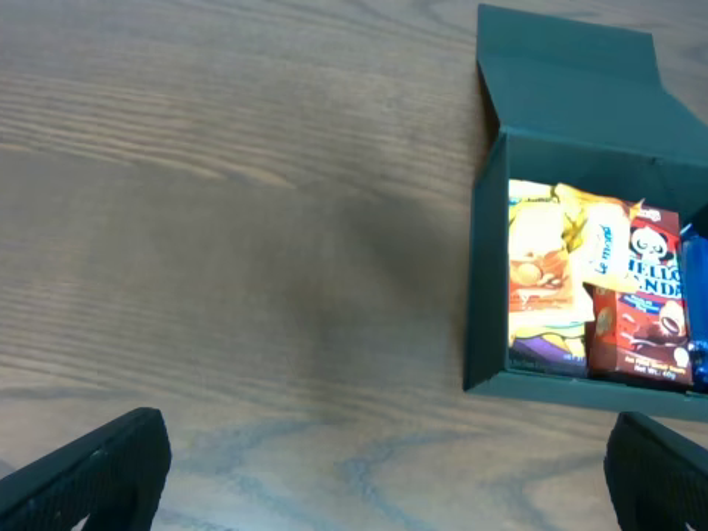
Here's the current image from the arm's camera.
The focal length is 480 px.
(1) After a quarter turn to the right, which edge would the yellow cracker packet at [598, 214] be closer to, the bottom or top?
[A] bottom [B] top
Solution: A
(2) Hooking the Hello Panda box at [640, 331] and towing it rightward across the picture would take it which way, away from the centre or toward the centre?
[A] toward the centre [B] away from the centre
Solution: B
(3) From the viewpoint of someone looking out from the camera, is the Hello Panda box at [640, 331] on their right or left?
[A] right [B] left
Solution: A
